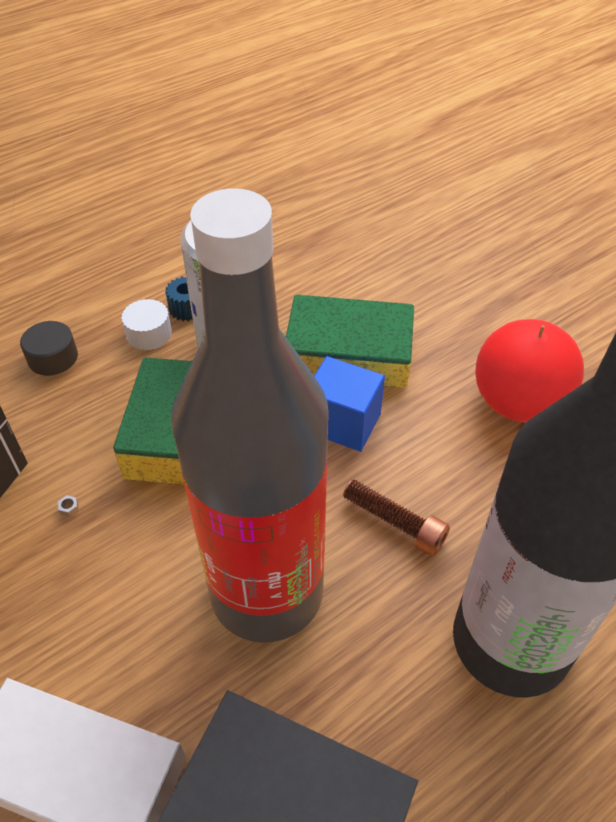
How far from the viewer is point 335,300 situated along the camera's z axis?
64.9cm

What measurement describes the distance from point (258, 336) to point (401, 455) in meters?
0.292

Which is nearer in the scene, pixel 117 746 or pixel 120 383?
pixel 117 746

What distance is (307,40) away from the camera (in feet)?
3.330

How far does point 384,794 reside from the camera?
359 mm

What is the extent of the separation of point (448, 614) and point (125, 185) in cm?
55.3

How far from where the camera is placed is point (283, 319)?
68.4 cm

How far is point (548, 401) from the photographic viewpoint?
0.564 metres

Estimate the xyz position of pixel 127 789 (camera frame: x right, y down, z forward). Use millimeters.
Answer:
(-96, 200, 412)

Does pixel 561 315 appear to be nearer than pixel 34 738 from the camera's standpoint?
No

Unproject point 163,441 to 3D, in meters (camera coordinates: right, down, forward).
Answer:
(-0.102, 0.021, 0.551)

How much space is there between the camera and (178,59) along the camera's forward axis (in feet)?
3.230

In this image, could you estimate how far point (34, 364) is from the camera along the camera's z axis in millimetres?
632

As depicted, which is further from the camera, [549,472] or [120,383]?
[120,383]

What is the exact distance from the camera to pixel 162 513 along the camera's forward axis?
0.558 m

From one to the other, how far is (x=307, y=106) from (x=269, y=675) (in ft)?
2.210

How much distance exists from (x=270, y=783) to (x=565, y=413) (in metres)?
0.216
